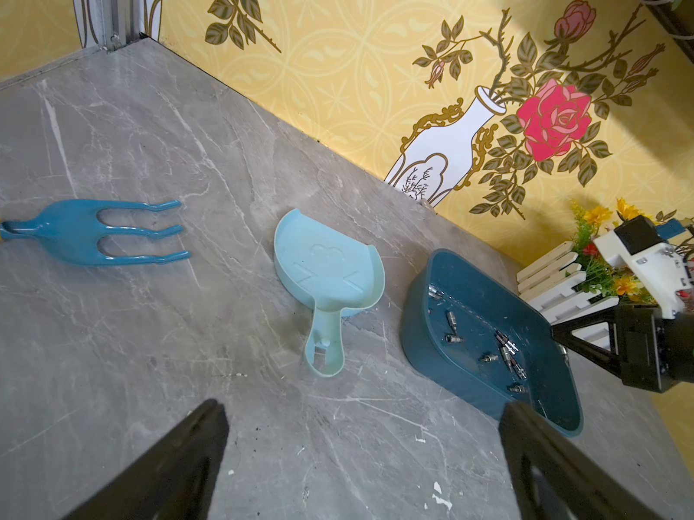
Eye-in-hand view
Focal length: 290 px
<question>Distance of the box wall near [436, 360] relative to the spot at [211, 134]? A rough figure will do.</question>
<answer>approx. 0.39m</answer>
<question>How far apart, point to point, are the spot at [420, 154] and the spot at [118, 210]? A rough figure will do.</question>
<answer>approx. 0.46m</answer>
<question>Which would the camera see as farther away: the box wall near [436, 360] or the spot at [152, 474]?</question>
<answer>the box wall near [436, 360]</answer>
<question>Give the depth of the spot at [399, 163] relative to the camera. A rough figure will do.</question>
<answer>approx. 0.56m</answer>
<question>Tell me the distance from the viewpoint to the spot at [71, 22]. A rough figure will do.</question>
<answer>approx. 0.38m</answer>
